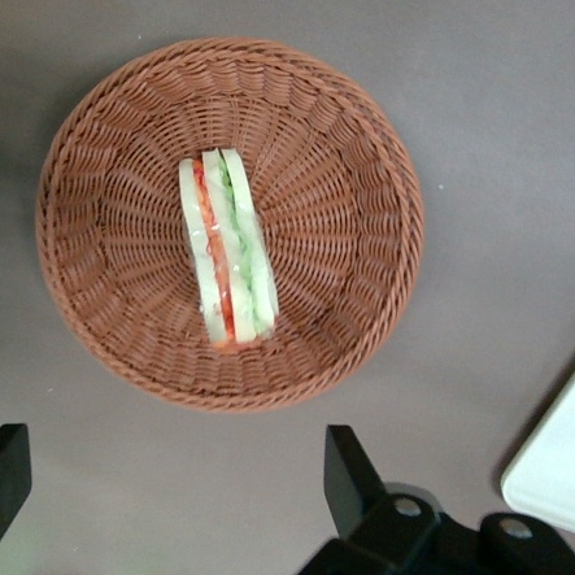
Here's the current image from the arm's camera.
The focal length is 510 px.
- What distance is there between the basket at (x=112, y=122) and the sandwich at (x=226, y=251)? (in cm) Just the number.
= 13.6
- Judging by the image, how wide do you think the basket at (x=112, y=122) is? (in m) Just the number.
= 0.291
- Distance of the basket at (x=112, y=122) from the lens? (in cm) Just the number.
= 38.1
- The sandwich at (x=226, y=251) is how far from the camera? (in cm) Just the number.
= 34.5
